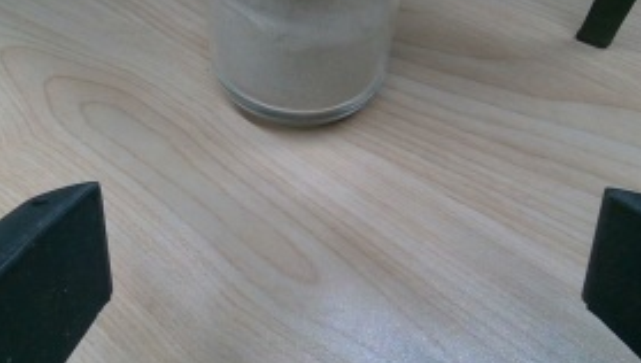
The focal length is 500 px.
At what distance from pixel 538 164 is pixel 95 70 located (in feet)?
0.525

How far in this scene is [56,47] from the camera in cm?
18.7

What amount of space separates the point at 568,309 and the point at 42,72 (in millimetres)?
188

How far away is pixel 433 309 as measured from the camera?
13.3cm

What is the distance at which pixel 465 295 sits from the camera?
13.6 cm

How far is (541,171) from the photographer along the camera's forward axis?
16.7 cm

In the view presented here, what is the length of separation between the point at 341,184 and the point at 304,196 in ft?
0.041

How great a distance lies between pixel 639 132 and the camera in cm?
18.5

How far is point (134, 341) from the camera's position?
0.123 meters

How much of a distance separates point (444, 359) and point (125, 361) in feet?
0.257

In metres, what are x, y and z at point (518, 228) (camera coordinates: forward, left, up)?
(0.151, -0.059, -0.014)

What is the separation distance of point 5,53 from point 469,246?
0.587 feet

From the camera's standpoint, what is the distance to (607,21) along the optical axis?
0.697ft

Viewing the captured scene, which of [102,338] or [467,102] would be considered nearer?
[102,338]

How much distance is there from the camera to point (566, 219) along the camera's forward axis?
155 mm

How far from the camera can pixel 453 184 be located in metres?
0.159

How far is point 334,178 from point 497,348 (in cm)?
6.5

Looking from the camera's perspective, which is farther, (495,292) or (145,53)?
(145,53)

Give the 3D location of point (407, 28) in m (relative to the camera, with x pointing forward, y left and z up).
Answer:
(0.214, -0.037, 0.066)

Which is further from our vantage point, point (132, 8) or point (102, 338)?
point (132, 8)

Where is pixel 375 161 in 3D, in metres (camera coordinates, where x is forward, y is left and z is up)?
(0.162, -0.018, 0.006)
